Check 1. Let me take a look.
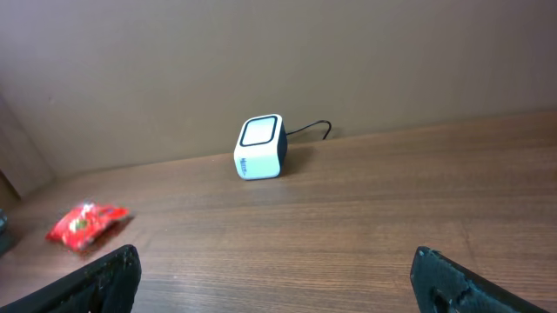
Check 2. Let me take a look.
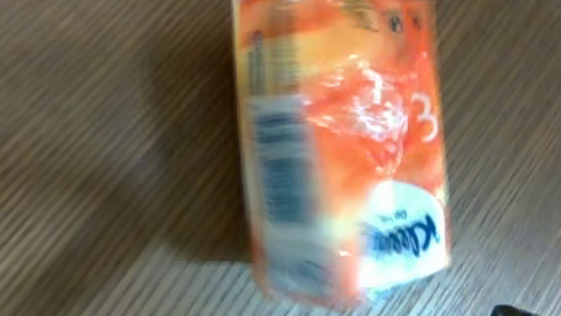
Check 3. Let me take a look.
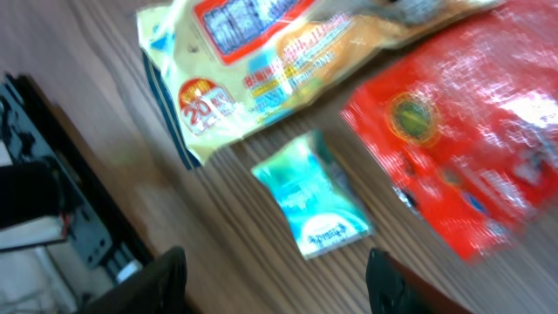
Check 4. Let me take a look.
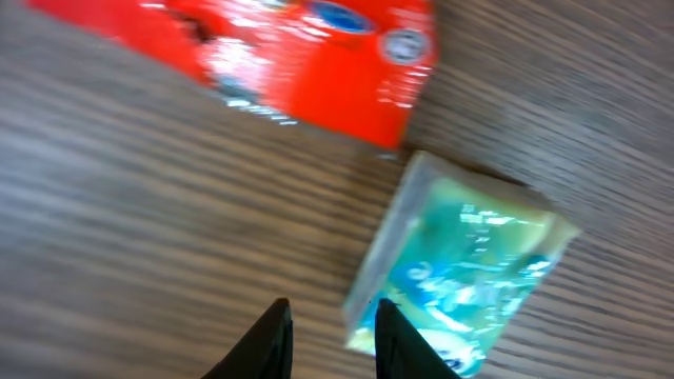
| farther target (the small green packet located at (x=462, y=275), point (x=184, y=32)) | The small green packet located at (x=462, y=275). |
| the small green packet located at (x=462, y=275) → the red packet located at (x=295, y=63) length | 78 mm. |
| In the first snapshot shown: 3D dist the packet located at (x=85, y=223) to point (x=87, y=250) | 51 mm. |
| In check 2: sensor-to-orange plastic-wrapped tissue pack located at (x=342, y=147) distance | 118 mm. |
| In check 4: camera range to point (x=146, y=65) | 105 mm. |
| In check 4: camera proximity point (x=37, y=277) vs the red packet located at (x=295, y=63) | The red packet located at (x=295, y=63). |
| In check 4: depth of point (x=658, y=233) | 135 mm. |
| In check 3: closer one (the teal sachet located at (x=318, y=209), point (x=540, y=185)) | Point (x=540, y=185). |
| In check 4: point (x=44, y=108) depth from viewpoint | 109 mm. |
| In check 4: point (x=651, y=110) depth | 116 mm. |
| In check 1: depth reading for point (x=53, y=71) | 734 mm. |
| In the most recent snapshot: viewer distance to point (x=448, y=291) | 107 mm. |
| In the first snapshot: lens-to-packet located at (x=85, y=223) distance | 500 mm. |
